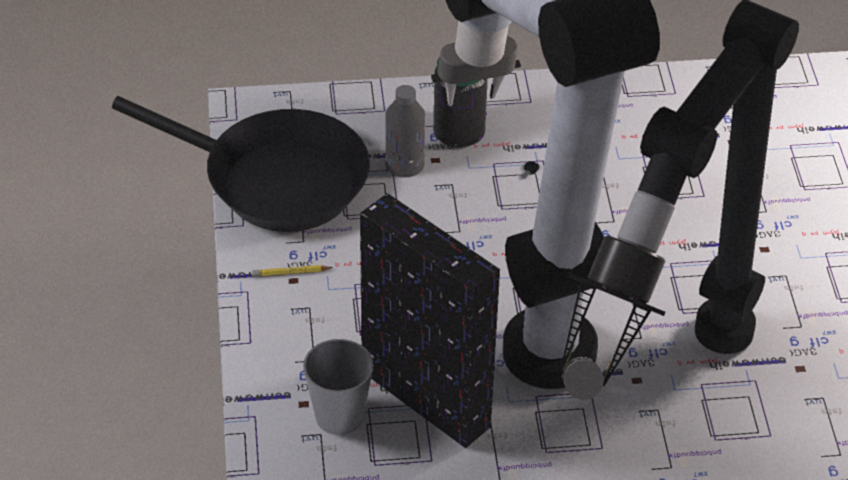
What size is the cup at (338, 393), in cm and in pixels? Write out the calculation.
Actual size ≈ 12.6 cm
Edges: (338, 339), (338, 434)
Apparent size = 434 − 339 = 95 px
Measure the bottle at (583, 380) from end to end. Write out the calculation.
Actual size ≈ 4.9 cm
Edges: (573, 359), (592, 397)
Apparent size = √((592 − 573)² + (397 − 359)²) = 42 px
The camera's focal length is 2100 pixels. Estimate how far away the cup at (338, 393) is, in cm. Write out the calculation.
Depth = focal length × actual size ÷ apparent size = 2100 × 12.6 ÷ 95 = 278.5 cm
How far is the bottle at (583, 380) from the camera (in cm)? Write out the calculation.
Depth = focal length × actual size ÷ apparent size = 2100 × 4.9 ÷ 42 = 245.0 cm
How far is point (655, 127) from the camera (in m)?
2.437
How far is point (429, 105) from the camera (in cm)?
324.1
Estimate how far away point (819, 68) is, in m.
3.314
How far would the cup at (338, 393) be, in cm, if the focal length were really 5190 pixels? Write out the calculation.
Depth = focal length × actual size ÷ apparent size = 5190 × 12.6 ÷ 95 = 688.4 cm
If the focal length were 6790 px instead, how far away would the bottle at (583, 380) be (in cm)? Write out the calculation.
Depth = focal length × actual size ÷ apparent size = 6790 × 4.9 ÷ 42 = 792.2 cm
